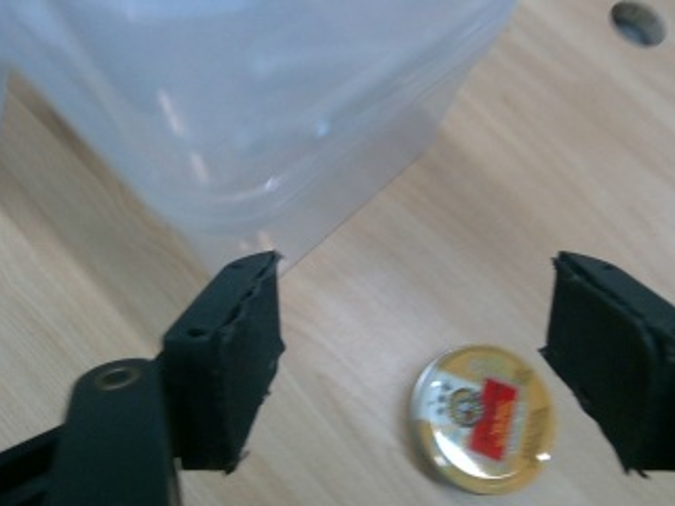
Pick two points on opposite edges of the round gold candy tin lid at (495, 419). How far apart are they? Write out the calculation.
Real span ≈ 7.0 cm
Endpoints: (412, 419), (553, 419)
Span in pixels = 553 - 412 = 141 px
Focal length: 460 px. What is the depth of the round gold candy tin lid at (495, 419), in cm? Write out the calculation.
Distance from the camera = focal length * real span / span in pixels = 460 * 7.0 / 141 = 22.8 cm
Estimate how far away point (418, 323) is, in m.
0.254
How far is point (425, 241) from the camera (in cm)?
27.2
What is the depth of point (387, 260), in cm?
26.4
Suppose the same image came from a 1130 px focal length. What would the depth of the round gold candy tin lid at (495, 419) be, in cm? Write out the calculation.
Distance from the camera = focal length * real span / span in pixels = 1130 * 7.0 / 141 = 56.1 cm
